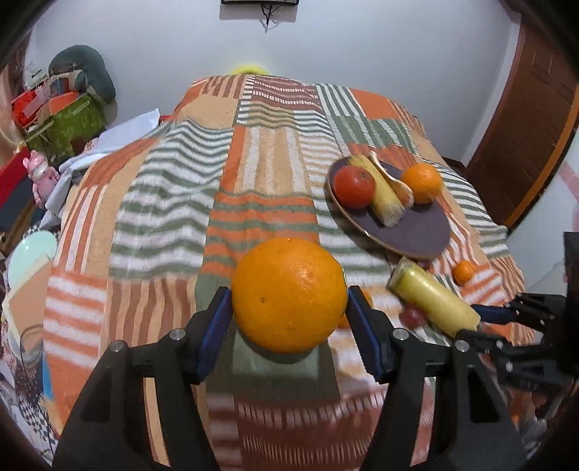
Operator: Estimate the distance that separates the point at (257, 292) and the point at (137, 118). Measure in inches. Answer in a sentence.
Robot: As the crow flies, the point at (257, 292) to the point at (137, 118) is 33.8 inches.
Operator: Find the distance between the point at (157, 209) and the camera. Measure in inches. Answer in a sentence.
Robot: Measured from the camera, the point at (157, 209) is 8.3 inches away.
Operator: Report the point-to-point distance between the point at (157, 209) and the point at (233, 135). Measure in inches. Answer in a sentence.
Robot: distance from the point at (157, 209) to the point at (233, 135) is roughly 7.6 inches
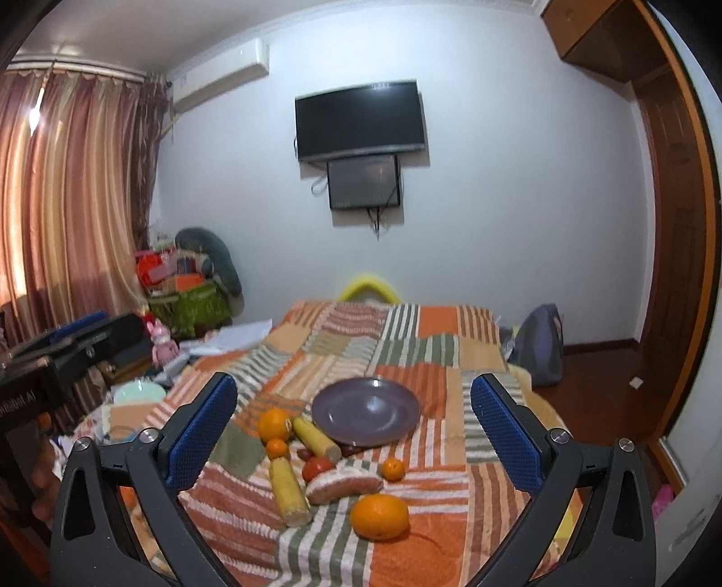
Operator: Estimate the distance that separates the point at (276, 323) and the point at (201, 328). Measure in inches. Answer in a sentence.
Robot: As the crow flies, the point at (276, 323) to the point at (201, 328) is 24.9 inches.
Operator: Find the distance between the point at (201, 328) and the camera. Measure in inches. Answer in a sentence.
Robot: Measured from the camera, the point at (201, 328) is 51.3 inches away.
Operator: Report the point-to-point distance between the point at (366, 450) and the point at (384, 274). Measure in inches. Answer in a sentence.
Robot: distance from the point at (366, 450) to the point at (384, 274) is roughly 51.5 inches
